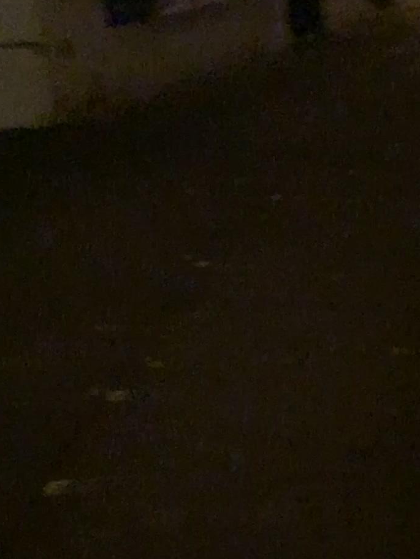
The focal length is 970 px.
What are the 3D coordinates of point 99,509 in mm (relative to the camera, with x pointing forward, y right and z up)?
(3138, -352, -730)

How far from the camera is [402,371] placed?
154 inches

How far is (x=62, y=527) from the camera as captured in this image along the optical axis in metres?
3.05

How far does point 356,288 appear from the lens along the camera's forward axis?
4.95m

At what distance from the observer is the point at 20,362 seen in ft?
14.6

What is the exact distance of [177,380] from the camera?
4.12 meters

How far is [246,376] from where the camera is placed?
4.08 meters

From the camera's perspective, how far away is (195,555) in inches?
111

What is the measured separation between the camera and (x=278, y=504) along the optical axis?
9.97ft

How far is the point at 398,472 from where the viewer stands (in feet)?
10.3
